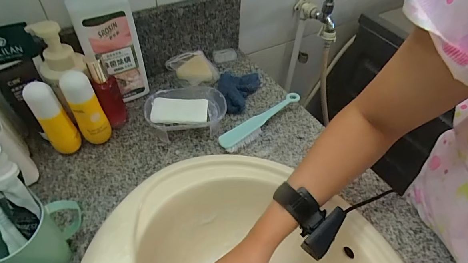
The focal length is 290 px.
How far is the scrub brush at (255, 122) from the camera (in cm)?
59.4
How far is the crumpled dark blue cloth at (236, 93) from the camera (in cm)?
64.9
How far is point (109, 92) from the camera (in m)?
0.525
